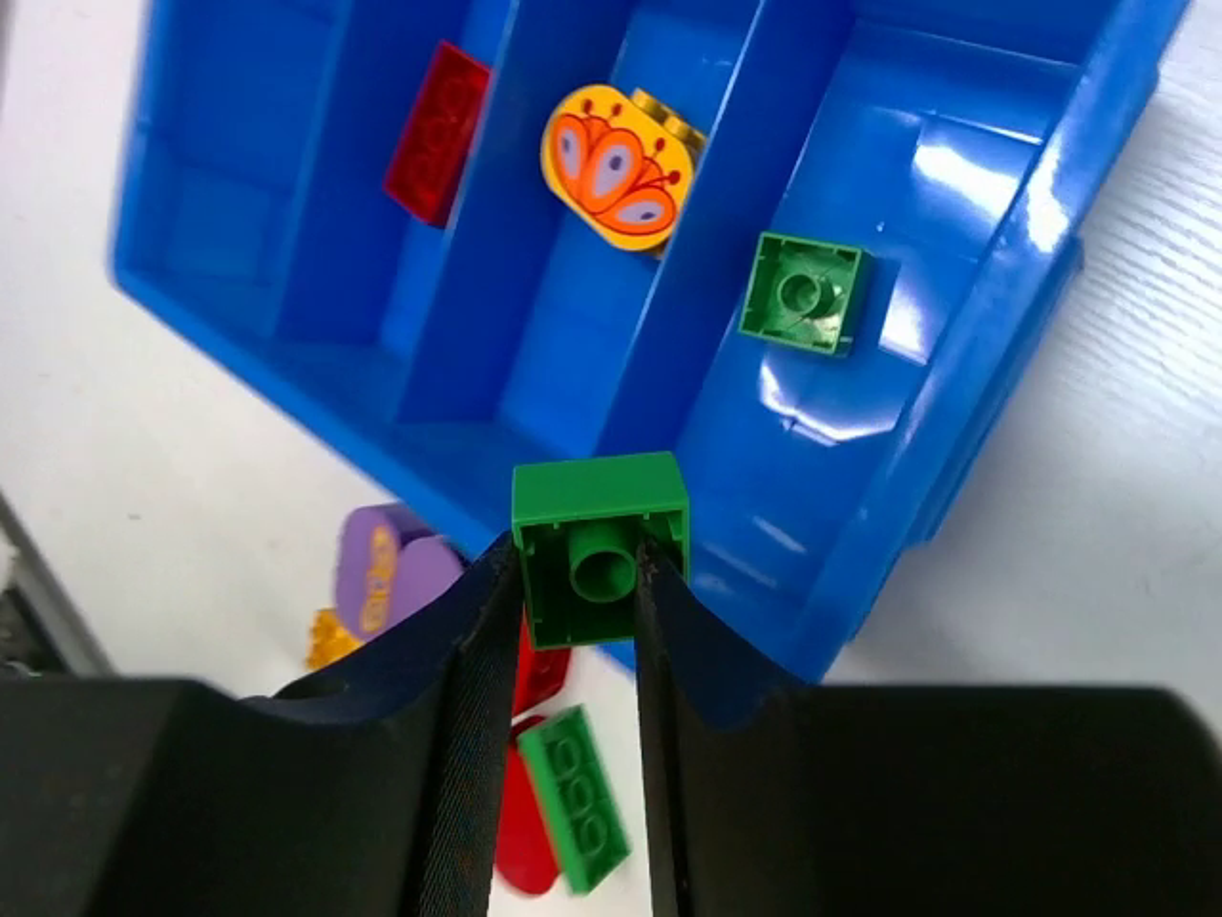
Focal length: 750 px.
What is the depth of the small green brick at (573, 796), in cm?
29.0
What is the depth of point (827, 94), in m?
0.24
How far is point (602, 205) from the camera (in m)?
0.25
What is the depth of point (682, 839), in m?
0.06
